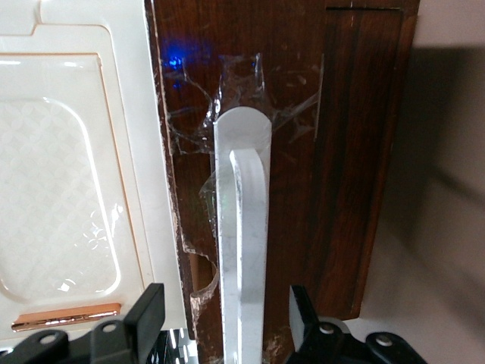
State the distance between the gripper fingertips and the white bar-loop handle located at <242, 228>. Tell me briefly. Looks like 40 mm.
